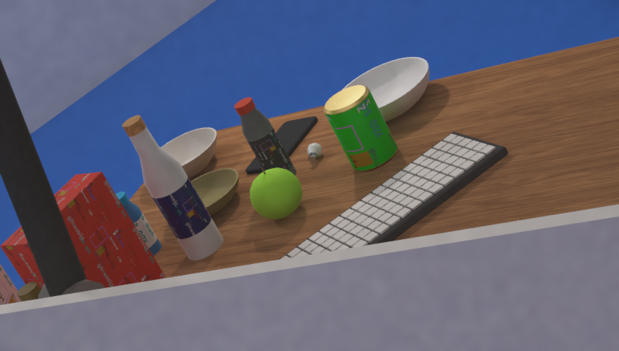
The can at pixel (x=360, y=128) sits 2.1 m from the camera.
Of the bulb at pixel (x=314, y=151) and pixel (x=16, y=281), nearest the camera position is the bulb at pixel (x=314, y=151).
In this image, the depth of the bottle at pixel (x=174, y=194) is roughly 2.1 m.
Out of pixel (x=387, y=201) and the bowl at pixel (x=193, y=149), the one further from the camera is the bowl at pixel (x=193, y=149).
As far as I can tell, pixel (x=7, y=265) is 4.6 m from the camera.
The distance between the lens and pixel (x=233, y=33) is 5.6 m.
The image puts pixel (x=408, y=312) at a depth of 1.4 m.
